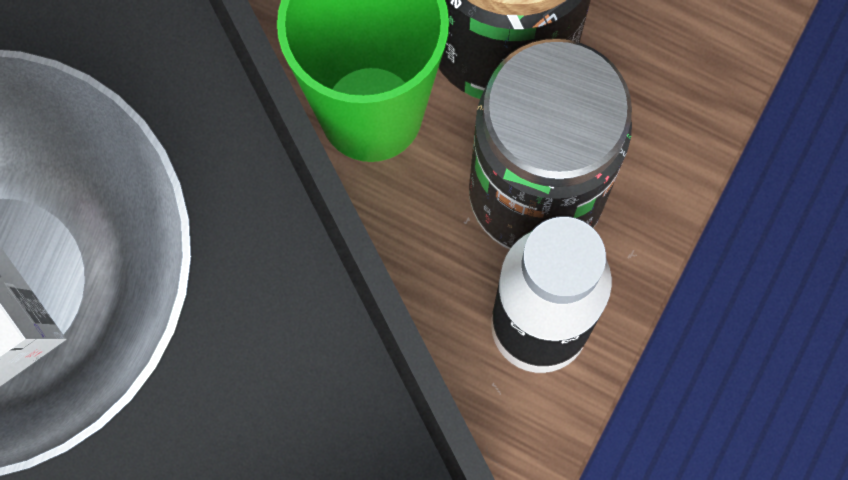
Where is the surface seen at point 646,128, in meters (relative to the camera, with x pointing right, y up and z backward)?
(0.102, 0.051, -0.691)

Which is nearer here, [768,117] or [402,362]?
[402,362]

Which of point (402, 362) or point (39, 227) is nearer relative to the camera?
point (402, 362)

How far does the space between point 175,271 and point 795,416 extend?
0.876 metres

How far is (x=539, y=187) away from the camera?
582 millimetres

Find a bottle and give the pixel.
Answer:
(550, 295)

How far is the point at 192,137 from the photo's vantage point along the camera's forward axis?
68.6cm

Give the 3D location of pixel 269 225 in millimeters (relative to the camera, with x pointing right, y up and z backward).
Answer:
(-69, 7, -675)

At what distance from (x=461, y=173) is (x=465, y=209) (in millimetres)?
17

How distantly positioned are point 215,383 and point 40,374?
7.5cm

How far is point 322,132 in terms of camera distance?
690 mm

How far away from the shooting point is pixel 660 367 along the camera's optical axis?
1.382 meters

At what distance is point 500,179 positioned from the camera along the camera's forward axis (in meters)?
0.589

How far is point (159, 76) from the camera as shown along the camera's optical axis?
0.694 m

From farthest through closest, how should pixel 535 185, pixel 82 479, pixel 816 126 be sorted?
pixel 816 126 > pixel 82 479 > pixel 535 185

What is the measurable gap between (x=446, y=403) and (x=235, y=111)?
0.618 feet

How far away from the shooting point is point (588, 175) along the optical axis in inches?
22.52

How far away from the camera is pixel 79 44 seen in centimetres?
69.8
